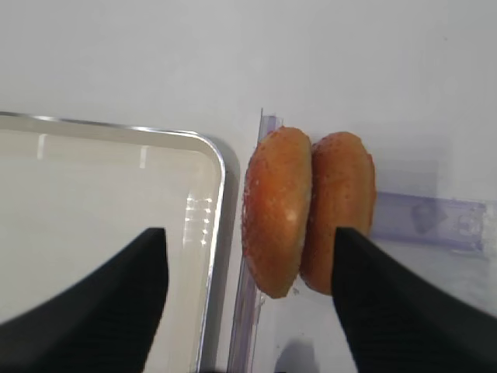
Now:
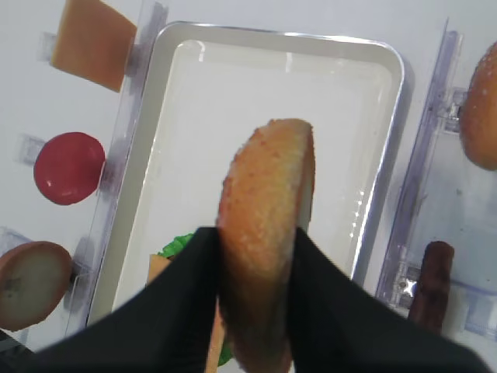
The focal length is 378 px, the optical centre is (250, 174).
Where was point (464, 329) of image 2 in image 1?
out of view
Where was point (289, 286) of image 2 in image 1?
on the gripper
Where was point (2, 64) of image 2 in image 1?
out of view
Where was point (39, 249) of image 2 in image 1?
out of view
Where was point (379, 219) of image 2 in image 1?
[218, 334]
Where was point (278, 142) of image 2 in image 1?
moved
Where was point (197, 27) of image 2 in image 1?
out of view
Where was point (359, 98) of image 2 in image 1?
[180, 192]
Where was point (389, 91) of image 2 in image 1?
[212, 183]
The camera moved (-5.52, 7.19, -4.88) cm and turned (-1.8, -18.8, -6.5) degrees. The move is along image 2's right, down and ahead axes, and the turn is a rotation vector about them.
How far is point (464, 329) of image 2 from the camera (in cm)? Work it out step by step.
Match in image 1: out of view, so can't triangulate
Depth by eye ≈ 29.6 cm
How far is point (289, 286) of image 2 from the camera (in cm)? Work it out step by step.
Match in image 1: it moves with the camera, so can't triangulate
Depth by eye ≈ 10.3 cm
